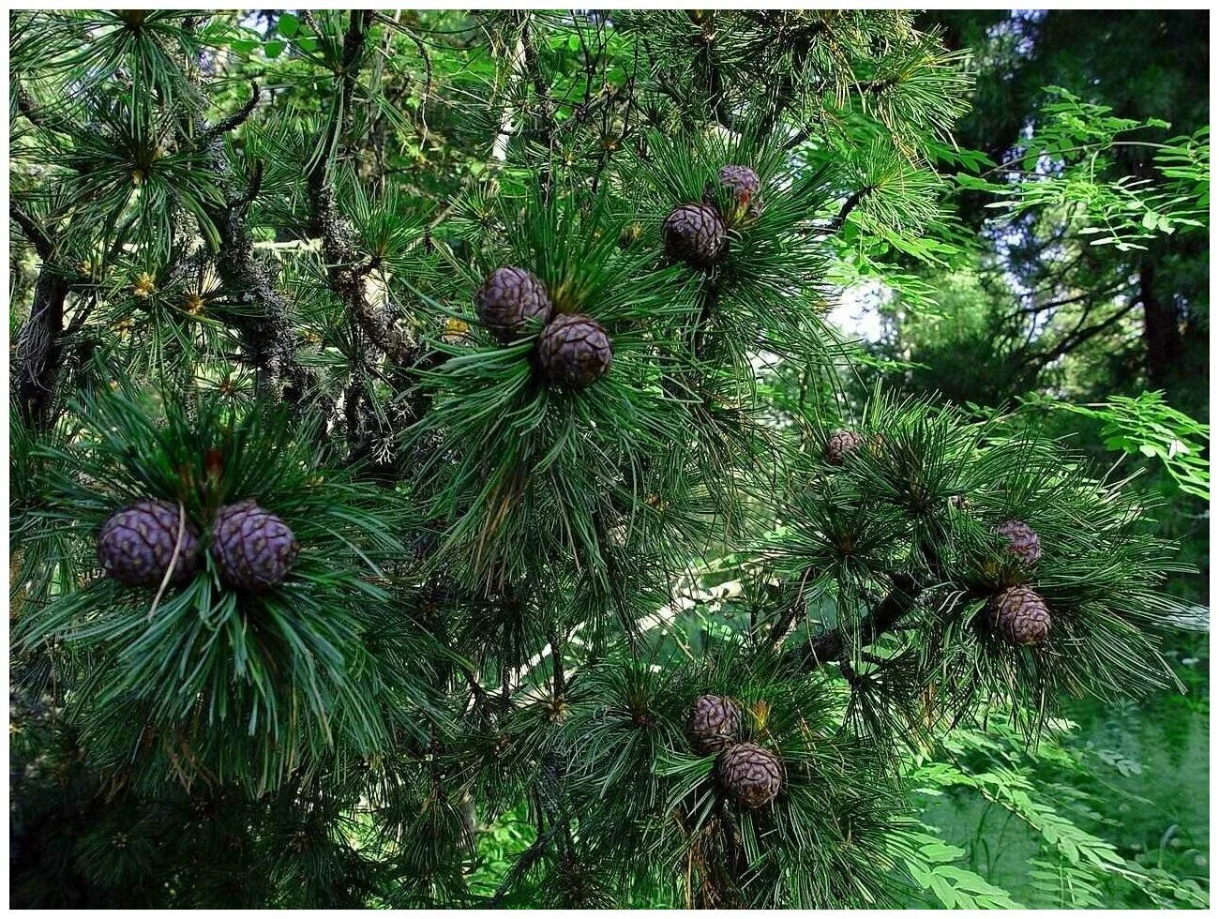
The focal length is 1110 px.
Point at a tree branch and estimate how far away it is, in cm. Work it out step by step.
Position in the image: (866, 625)
Edges: (801, 670), (922, 588)
Size in pixels = sqrt((922 - 801)^2 + (670 - 588)^2) = 146 px
True size: about 13.3 cm
Distance = focal length * true size / size in pixels = 1110 * 13.3 / 146 = 101.1 cm
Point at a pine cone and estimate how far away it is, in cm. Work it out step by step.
Position in the image: (146, 545)
Edges: (97, 544), (198, 546)
Size in pixels = sqrt((198 - 97)^2 + (546 - 544)^2) = 101 px
True size: about 6.2 cm
Distance = focal length * true size / size in pixels = 1110 * 6.2 / 101 = 68.1 cm
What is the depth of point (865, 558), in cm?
96.5
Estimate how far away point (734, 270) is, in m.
0.881
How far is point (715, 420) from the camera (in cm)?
97.4
